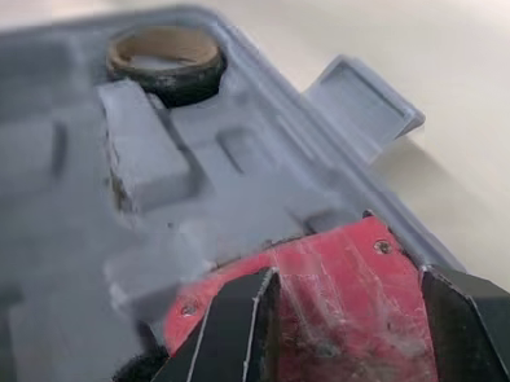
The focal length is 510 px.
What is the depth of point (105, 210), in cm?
13.8
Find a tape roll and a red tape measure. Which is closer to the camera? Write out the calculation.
Tape roll: pixel (165, 58), depth ≈ 17.6 cm
Red tape measure: pixel (344, 359), depth ≈ 9.7 cm
Comparison: 9.7 < 17.6
Closer to the camera: red tape measure
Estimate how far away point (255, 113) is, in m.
0.162
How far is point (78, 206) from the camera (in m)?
0.138
